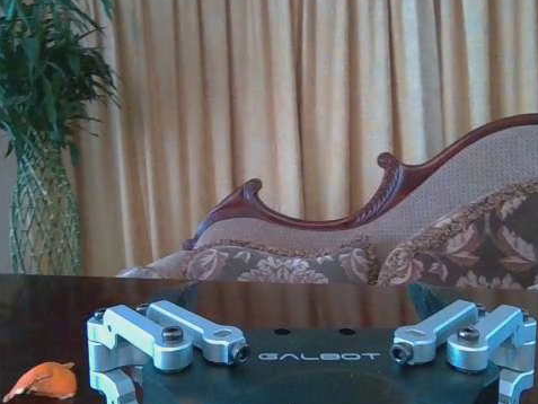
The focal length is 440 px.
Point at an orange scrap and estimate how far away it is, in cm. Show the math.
Position in the image: (41, 381)
Endpoints: (39, 365), (40, 396)
Span in pixels = sqrt((40 - 39)**2 + (396 - 365)**2) = 31 px
Actual span ~ 2.4 cm
Depth = focal length * actual span / span in pixels = 440 * 2.4 / 31 = 34.1 cm
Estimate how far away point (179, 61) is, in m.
2.507
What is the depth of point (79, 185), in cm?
276.6
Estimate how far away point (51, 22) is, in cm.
203.6
